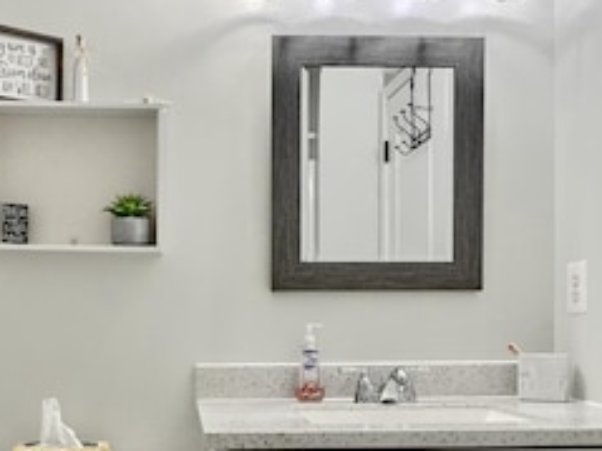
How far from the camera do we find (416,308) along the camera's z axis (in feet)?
7.17

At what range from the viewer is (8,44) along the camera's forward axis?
194cm

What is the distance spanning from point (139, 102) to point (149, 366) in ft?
2.21

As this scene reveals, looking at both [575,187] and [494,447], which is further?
[575,187]

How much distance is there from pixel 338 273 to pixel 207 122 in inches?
20.6

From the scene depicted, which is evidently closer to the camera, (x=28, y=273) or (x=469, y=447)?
(x=469, y=447)

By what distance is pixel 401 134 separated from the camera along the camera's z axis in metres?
2.19

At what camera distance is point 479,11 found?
226cm

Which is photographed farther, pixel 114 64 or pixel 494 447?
pixel 114 64

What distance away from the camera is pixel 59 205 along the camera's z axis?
6.74 ft

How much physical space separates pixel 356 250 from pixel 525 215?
46cm

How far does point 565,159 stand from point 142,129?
1.09m

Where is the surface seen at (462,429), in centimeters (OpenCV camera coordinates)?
(30, 39, 156)

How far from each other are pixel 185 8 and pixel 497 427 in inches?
50.7

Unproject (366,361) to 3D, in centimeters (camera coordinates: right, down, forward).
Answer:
(16, 36, 215)

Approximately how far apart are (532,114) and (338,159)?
1.75 ft

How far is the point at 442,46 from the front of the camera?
222 centimetres

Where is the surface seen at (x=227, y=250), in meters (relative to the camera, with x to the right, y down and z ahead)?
(-0.20, 0.07, 2.11)

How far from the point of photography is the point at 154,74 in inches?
82.9

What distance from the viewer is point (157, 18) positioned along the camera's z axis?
6.95 feet

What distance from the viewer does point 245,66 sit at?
215 cm
